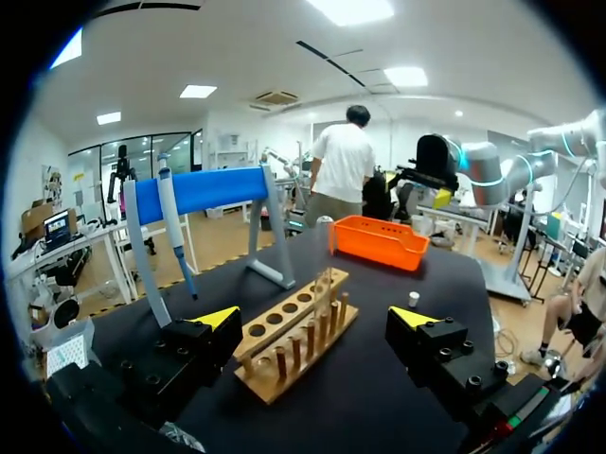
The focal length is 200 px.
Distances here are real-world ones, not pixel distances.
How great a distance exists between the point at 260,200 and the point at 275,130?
5.65m

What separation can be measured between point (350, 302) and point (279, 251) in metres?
0.19

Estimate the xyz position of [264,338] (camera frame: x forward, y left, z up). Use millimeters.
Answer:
(208, 56, -118)

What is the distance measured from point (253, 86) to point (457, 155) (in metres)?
3.78

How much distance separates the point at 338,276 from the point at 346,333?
103mm

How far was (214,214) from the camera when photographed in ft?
12.83

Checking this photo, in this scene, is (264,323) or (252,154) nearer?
(264,323)

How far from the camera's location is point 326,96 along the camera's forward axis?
3.54m

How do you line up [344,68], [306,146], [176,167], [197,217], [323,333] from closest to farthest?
1. [323,333]
2. [344,68]
3. [197,217]
4. [176,167]
5. [306,146]

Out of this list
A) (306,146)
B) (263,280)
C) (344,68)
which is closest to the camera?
(263,280)

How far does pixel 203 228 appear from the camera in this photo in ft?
10.86

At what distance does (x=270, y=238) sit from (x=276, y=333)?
2721mm

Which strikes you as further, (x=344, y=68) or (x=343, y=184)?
(x=344, y=68)

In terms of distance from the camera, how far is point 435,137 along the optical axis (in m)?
0.30

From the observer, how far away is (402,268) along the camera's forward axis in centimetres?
53.5

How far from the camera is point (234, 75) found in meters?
2.21

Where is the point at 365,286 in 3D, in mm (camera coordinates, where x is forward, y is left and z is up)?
(460, -124, -118)

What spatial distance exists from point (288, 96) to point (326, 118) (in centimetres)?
205.5

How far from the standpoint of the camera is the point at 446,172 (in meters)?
0.32

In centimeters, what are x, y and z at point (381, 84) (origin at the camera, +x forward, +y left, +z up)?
(258.9, -117.7, 263.6)

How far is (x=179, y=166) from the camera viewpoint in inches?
177.34

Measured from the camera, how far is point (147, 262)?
221 mm
